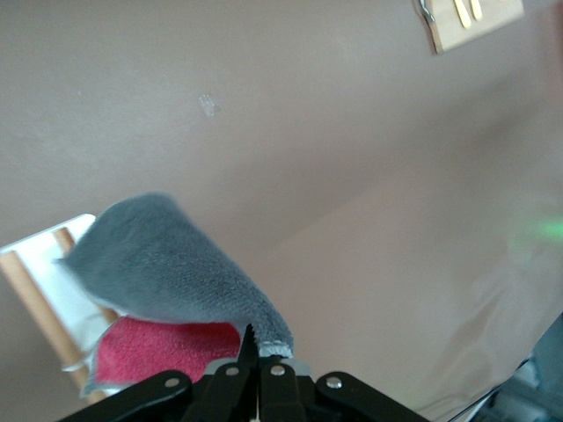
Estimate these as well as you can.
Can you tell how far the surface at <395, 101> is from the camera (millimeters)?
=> 660 millimeters
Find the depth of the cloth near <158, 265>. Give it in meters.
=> 0.168 meters
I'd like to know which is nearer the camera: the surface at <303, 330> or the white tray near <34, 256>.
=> the white tray near <34, 256>
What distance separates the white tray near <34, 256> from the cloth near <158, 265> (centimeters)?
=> 32.9 centimeters
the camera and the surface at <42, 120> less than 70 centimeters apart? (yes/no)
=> yes
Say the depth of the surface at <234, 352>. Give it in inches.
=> 6.3 inches
